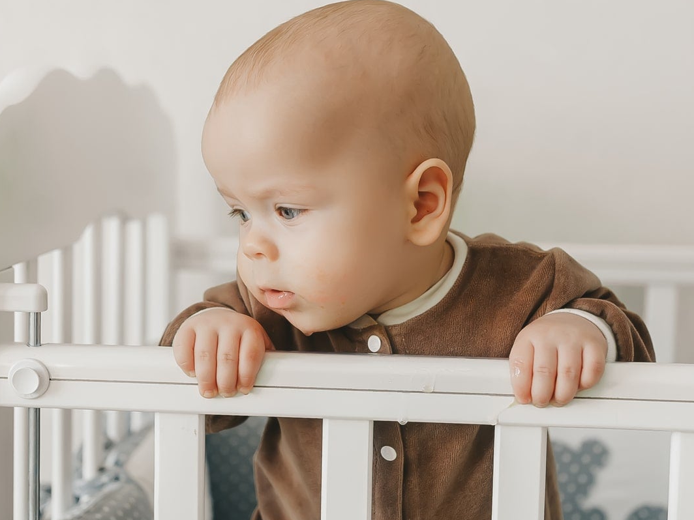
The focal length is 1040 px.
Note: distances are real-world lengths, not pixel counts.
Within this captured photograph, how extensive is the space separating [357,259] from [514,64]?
73 centimetres

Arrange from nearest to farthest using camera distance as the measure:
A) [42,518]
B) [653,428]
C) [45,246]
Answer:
[653,428]
[45,246]
[42,518]

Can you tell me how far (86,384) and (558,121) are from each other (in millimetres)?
858

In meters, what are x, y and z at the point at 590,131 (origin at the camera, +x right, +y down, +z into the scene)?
(0.31, -0.16, 1.34)

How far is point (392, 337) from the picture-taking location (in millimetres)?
781

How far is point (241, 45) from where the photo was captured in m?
1.35

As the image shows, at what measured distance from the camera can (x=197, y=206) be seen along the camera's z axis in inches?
54.9

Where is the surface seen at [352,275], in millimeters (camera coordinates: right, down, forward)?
(3, 10, 677)

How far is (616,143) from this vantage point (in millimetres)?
1341

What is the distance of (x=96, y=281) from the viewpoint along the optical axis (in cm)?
111

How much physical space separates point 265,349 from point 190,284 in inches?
30.7

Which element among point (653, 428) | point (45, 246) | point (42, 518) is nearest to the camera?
point (653, 428)

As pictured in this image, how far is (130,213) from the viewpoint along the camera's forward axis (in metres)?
1.13

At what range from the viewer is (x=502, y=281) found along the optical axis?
805 millimetres

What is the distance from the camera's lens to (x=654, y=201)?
4.42 ft

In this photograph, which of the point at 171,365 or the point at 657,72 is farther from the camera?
the point at 657,72

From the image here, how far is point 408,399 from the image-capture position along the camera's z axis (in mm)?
624

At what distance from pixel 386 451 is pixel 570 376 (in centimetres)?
18

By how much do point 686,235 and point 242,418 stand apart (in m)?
0.85

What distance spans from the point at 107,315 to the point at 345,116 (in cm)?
60

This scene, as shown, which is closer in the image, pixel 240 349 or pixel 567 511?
pixel 240 349

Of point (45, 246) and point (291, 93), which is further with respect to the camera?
point (45, 246)

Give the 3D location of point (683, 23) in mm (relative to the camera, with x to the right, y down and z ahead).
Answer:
(421, -297, 1316)
